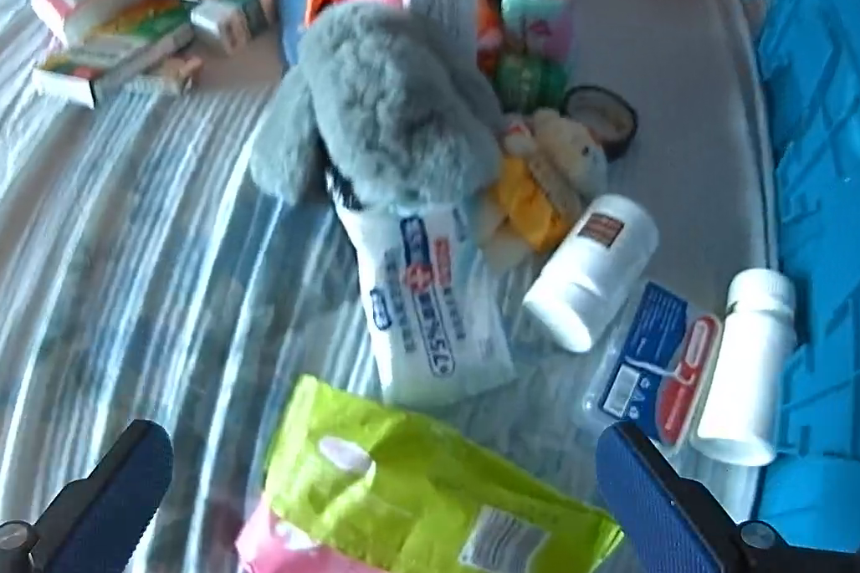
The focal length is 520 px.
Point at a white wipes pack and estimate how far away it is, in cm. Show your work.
Position in the image: (437, 323)
Endpoints: (406, 208), (455, 402)
Size in the image = √((455 − 406)² + (402 − 208)²) = 200 px
Physical size ≈ 9.9 cm
Depth = focal length × physical size ÷ size in the image = 520 × 9.9 ÷ 200 = 25.7 cm
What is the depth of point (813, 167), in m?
0.185
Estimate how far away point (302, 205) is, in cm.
31.0
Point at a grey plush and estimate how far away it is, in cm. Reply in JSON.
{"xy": [396, 105], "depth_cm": 21.8}
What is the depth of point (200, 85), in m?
0.361
